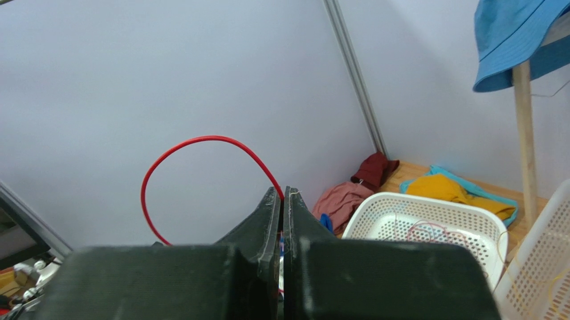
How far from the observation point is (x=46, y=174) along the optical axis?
66.6 cm

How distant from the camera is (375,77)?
3.177 feet

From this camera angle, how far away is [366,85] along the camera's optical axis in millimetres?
1022

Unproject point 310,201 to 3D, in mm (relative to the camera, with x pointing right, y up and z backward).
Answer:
(107, -156, -1065)

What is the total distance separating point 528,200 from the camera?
598mm

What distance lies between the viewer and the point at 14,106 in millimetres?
612

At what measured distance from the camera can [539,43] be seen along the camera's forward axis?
0.353 m

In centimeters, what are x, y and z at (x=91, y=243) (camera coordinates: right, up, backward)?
(-49.6, -22.3, -74.5)

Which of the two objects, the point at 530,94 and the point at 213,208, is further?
the point at 213,208

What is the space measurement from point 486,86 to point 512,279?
0.350 m

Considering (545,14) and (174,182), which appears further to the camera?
(174,182)

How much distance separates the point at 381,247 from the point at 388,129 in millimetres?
1109

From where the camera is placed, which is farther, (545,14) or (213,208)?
(213,208)

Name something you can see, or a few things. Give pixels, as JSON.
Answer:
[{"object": "red cable", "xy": [194, 141]}]

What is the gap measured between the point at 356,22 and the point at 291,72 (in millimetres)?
254

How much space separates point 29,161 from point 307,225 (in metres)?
0.804

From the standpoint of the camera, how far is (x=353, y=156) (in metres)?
1.119

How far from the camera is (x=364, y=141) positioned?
1.127m
